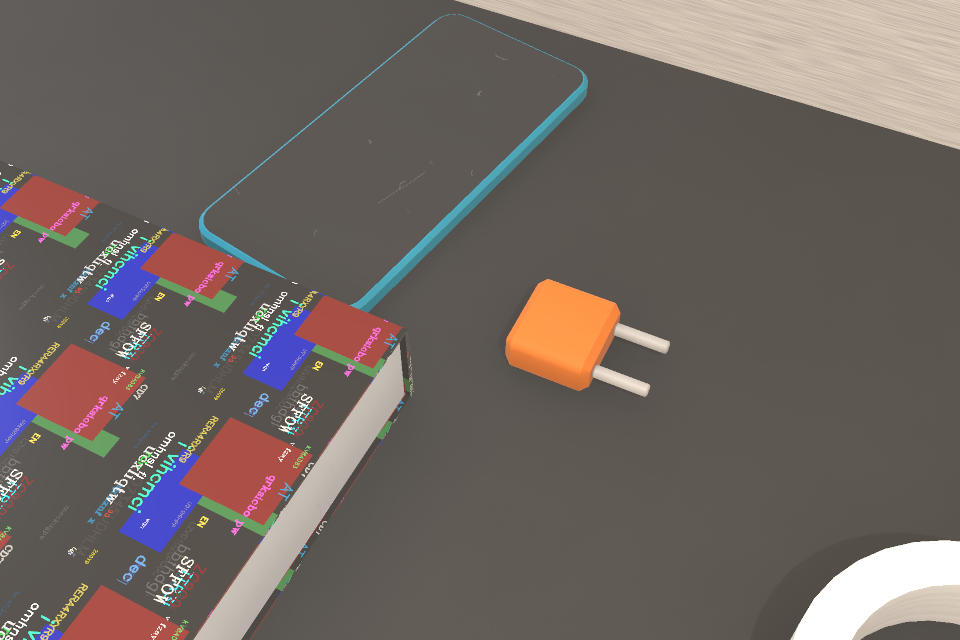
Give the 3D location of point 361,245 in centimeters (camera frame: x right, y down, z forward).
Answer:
(-4.2, -2.6, 39.9)

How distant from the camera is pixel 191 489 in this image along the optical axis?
308 mm

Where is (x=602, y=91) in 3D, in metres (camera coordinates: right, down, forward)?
(0.050, -0.094, 0.461)

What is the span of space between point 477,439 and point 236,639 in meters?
0.095

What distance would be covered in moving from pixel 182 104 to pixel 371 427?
0.598 feet

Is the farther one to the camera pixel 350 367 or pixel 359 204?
pixel 359 204

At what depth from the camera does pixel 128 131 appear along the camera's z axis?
447 millimetres

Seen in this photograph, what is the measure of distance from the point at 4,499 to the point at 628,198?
0.784ft

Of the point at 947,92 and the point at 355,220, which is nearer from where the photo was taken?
the point at 355,220

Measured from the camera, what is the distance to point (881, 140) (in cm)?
44.3

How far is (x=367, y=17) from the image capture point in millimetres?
491

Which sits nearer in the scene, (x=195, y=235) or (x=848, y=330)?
(x=848, y=330)

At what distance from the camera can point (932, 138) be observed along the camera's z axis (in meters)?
0.682

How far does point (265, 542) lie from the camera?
1.008 feet

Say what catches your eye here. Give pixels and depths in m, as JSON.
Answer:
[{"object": "charger", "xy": [572, 338], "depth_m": 0.365}]

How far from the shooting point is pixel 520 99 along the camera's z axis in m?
0.446

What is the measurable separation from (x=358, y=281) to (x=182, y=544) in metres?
0.122

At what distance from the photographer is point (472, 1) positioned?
0.764 meters
